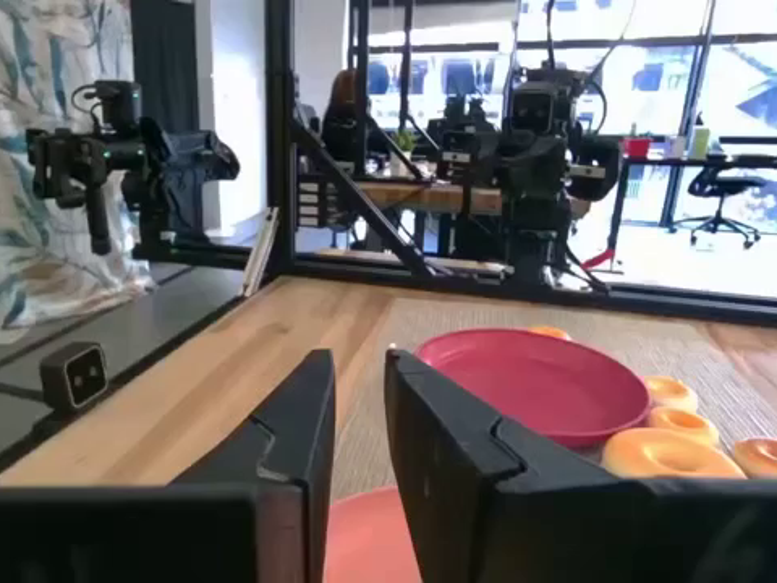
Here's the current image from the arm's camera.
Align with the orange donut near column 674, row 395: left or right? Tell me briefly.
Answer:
I'd say right.
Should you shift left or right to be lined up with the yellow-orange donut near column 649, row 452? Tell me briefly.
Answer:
Looks like right.
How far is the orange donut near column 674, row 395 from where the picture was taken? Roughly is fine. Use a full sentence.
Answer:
The camera is 0.44 m from the orange donut near column 674, row 395.
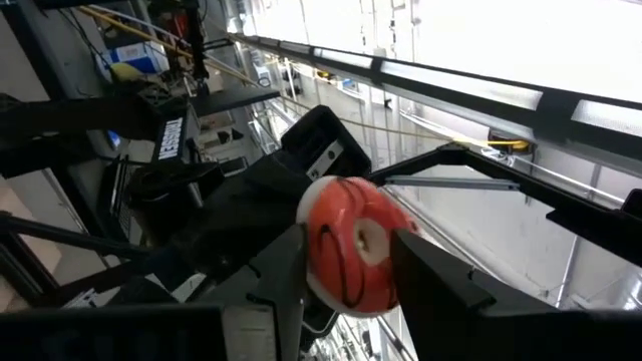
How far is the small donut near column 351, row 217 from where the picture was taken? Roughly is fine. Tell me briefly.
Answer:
The camera is 0.10 m from the small donut.
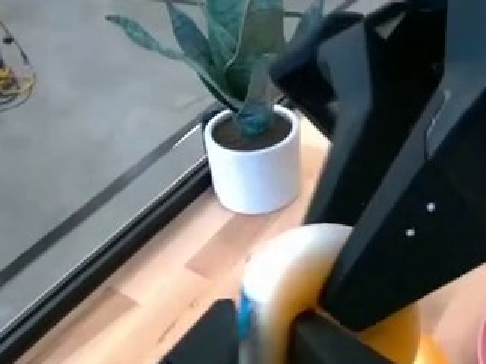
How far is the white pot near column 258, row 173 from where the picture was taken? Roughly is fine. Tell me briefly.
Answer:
The camera is 0.46 m from the white pot.
